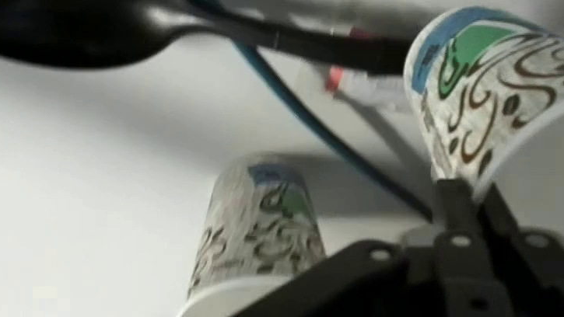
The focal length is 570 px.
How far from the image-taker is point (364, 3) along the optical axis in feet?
1.006

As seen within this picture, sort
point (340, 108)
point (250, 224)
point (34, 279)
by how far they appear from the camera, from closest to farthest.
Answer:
point (250, 224) → point (340, 108) → point (34, 279)

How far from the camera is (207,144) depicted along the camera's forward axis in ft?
1.207

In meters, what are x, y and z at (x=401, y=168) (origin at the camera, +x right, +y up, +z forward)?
(0.082, -0.007, 0.386)

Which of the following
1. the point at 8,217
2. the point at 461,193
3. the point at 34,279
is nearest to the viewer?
the point at 461,193

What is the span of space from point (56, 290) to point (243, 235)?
21.4 cm

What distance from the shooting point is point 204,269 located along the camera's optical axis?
0.297 meters

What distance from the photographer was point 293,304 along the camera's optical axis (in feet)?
0.340

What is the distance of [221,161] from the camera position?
1.237 ft

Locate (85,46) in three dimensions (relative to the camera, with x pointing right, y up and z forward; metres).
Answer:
(-0.090, 0.052, 0.279)

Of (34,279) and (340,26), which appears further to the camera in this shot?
(34,279)

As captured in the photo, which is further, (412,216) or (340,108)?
(412,216)

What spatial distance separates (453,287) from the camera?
99 millimetres

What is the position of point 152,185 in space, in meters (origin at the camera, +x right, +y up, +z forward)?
(-0.083, -0.018, 0.389)

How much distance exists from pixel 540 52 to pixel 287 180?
0.701 ft

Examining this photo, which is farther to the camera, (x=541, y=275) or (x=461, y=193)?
(x=461, y=193)

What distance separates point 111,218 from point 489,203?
12.32 inches

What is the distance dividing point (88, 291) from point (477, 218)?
380 mm

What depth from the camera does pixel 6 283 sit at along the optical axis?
0.442m

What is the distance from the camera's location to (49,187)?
38.6 cm

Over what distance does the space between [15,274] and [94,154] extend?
131mm

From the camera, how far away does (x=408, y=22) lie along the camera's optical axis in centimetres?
31.5

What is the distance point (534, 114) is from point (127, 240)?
1.106 feet
